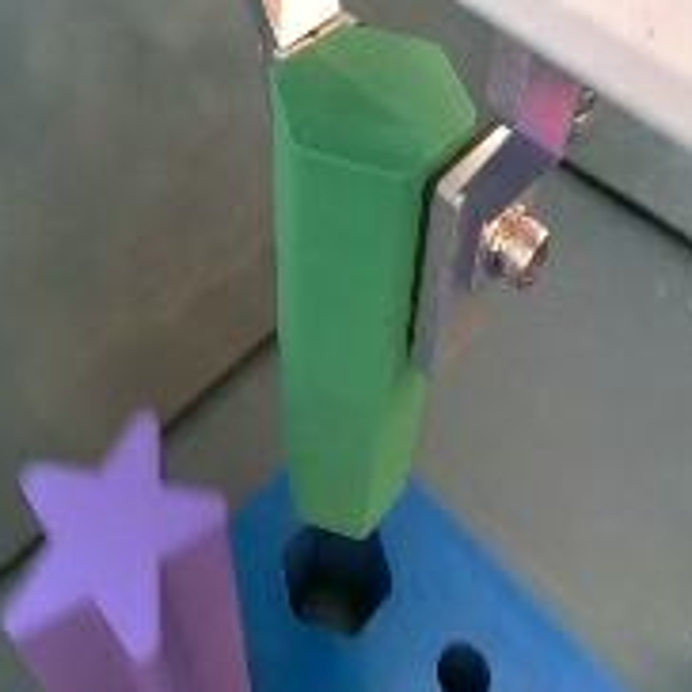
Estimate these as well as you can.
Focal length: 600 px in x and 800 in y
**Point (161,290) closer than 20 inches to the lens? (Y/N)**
Y

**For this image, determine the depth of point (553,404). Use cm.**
34.7 centimeters

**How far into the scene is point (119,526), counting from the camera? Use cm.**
11.9 centimeters

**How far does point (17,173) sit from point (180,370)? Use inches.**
4.1 inches

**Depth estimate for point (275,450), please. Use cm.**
31.8 centimeters

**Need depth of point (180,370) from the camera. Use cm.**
32.2 centimeters

